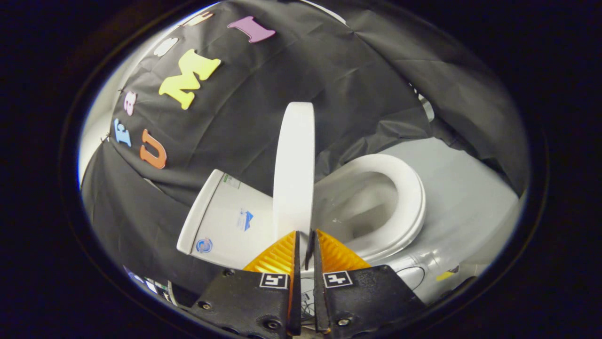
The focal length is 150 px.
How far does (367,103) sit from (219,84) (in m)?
0.92

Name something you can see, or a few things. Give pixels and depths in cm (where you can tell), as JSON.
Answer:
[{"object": "tank", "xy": [225, 219], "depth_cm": 39.5}, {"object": "toilet lid", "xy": [295, 164]}, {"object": "grey floor", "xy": [466, 188]}, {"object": "open seat", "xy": [400, 197], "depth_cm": 29.3}]

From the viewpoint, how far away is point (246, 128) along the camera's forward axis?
2.804 feet

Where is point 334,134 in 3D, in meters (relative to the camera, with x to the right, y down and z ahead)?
(0.204, -0.293, 1.018)

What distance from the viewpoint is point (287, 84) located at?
0.74 metres

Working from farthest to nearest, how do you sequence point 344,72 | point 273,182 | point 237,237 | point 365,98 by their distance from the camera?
point 273,182 > point 365,98 > point 344,72 > point 237,237

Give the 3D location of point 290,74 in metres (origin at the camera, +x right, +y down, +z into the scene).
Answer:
(-0.085, -0.635, 0.693)

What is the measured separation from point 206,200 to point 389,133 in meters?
1.10

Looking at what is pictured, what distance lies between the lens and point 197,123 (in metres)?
0.72

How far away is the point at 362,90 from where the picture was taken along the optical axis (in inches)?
30.43

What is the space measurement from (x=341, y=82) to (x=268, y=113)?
504mm

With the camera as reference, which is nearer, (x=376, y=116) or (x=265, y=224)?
(x=265, y=224)

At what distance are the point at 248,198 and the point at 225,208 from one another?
11.7 centimetres

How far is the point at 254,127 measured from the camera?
34.26 inches

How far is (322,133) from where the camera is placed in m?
1.00

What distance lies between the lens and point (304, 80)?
0.73 meters

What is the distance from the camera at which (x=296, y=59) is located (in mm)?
625

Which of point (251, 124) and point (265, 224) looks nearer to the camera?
point (265, 224)
